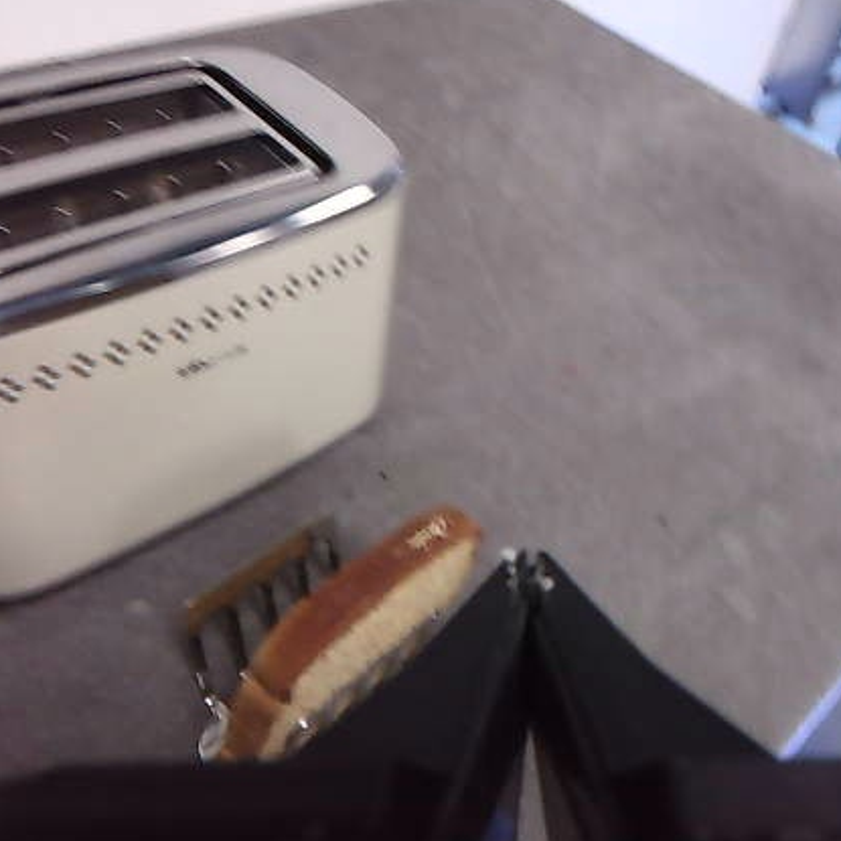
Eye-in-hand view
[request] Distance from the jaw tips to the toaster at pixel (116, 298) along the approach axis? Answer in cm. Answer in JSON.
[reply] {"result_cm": 23.4}
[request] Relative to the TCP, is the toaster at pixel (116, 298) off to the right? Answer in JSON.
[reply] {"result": false}
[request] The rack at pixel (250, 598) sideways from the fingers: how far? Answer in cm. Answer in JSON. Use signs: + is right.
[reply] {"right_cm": -14.0}
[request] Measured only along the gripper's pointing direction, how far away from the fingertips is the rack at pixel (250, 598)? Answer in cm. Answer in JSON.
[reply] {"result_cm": 29.2}
